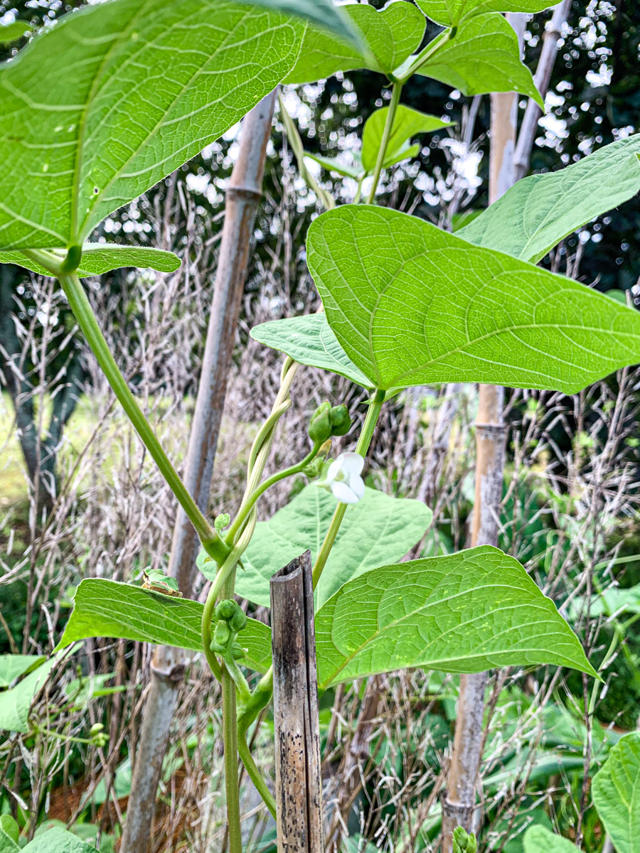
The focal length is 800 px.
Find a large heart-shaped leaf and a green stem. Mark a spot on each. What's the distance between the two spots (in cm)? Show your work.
Large heart-shaped leaf: at (441, 619), depth ≈ 34.2 cm
Green stem: at (323, 554), depth ≈ 34.6 cm
Gap in the image plane ≈ 5.7 cm
Depth gap = 34.6 - 34.2 = 0.4 cm
Straight-line distance = √(gap in the image plane² + depth gap²) = √(5.7² + 0.4²) = 5.7 cm
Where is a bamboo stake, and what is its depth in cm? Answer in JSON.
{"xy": [495, 430], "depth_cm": 66.0}
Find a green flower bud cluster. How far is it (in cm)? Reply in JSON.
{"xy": [227, 628], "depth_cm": 31.0}
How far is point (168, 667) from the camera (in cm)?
56.9
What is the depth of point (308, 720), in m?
0.299
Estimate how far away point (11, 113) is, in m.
0.227
